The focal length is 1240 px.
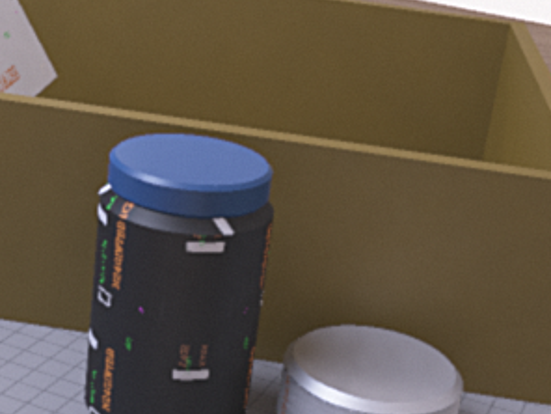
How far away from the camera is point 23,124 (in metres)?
0.614

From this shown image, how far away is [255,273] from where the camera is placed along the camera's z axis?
53.8 cm

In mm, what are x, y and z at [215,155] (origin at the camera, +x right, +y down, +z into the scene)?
(-27, -22, 548)

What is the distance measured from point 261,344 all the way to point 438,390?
0.114m

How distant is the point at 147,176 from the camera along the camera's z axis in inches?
20.17

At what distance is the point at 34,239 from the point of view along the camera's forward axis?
634mm

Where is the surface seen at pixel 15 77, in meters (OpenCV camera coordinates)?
(-0.173, -0.086, 0.827)

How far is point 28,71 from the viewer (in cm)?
85.4

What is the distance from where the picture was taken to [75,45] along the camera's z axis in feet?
3.276

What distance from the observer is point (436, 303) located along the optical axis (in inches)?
24.71

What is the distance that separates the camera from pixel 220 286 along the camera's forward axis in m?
0.525
